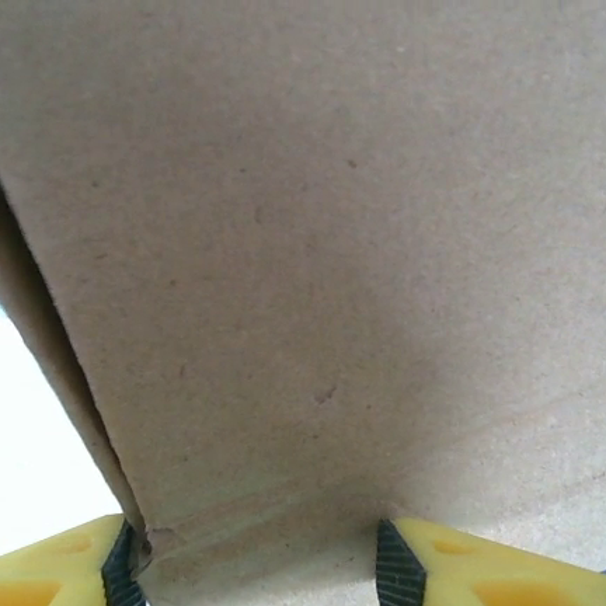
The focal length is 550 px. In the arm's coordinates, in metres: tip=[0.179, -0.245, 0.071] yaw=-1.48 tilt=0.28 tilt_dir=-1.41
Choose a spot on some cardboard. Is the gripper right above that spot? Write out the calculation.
Cardboard: at (351, 253)
Going straight down, the gripper lands at: (263, 546)
Error right in the picture ≈ 0.013 m
Error up in the picture ≈ 0.050 m
Picture right, in the arm's axes = (cos(yaw), sin(yaw)) = (cos(-1.48), sin(-1.48)) = (0.091, -0.996)
Picture up, in the arm's axes = (-sin(yaw), cos(yaw)) = (0.996, 0.091)
Move = error right * picture right + error up * picture up = 0.013 * (0.091, -0.996) + 0.050 * (0.996, 0.091) = (0.051, -0.008) m
New position = tip + move = (0.179, -0.245) + (0.051, -0.008) = (0.230, -0.253) m
Length of the move = sqrt(0.051^2 + (-0.008)^2) = 0.052 m
Lined up (within 0.02 m)? 0.052 >= 0.02, so no
